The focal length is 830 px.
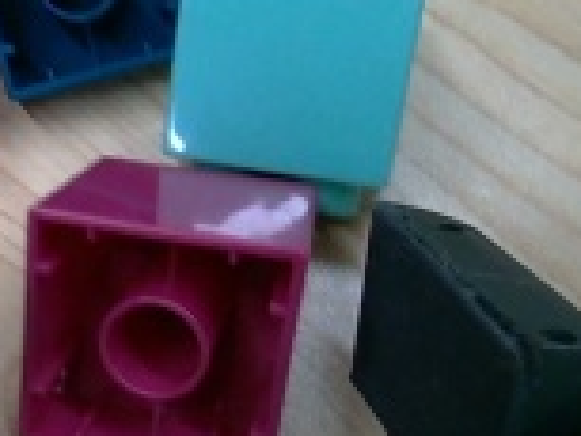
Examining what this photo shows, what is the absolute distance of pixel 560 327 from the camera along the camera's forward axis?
0.245 ft

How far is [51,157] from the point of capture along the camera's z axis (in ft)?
0.43

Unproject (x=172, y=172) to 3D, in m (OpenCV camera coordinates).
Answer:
(-0.016, -0.006, 0.114)

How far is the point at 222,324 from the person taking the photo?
0.334 feet

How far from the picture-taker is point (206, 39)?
113mm

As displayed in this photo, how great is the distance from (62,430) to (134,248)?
0.082ft

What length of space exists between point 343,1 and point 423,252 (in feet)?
0.13

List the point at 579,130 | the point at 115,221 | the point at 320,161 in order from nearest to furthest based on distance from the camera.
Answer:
the point at 115,221 → the point at 320,161 → the point at 579,130

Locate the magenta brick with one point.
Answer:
(165, 324)

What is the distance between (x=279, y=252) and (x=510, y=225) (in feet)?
0.20

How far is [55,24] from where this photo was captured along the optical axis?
133 millimetres

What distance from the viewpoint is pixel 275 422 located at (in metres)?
0.10

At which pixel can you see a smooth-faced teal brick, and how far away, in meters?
(290, 70), 0.113 meters

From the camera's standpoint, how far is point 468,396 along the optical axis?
0.08 metres

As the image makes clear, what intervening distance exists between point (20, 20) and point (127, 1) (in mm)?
18

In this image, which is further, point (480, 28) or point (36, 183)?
point (480, 28)

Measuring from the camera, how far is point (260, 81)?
114mm

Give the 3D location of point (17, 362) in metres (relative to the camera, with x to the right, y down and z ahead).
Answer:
(-0.039, 0.021, 0.113)

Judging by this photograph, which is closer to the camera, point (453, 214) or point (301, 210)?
point (301, 210)
